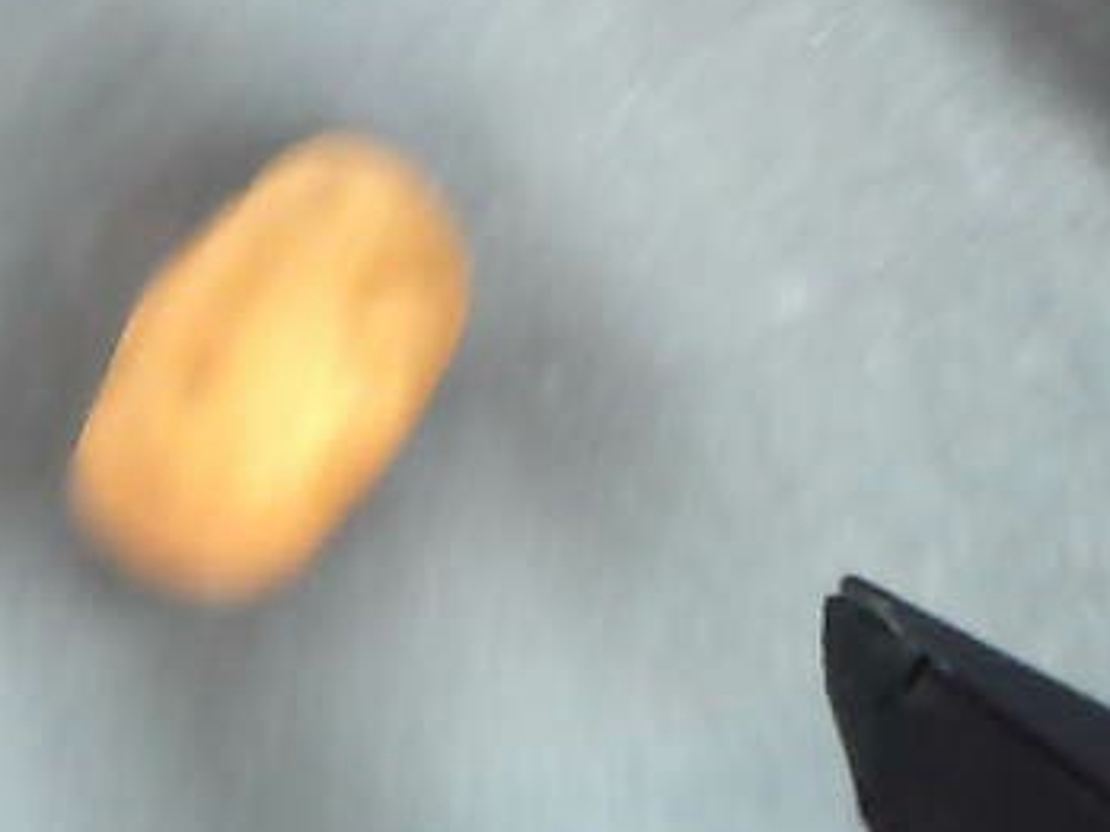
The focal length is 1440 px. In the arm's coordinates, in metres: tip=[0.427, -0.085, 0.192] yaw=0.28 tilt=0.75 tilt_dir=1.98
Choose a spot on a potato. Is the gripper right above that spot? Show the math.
Potato: at (279, 364)
Going straight down, the gripper lands at: (479, 794)
Offset right in the picture ≈ -0.033 m
Offset up in the picture ≈ 0.074 m
Picture right, in the arm's axes = (cos(yaw), sin(yaw)) = (cos(0.28), sin(0.28)) = (0.961, 0.276)
Picture up, in the arm's axes = (-sin(yaw), cos(yaw)) = (-0.276, 0.961)
Move = offset right * picture right + offset up * picture up = -0.033 * (0.961, 0.276) + 0.074 * (-0.276, 0.961) = (-0.052, 0.062) m
Target = tip + move = (0.427, -0.085) + (-0.052, 0.062) = (0.375, -0.023) m
Distance to move = sqrt((-0.052)^2 + 0.062^2) = 0.081 m
Lined up (within 0.02 m)? 0.081 >= 0.02, so no
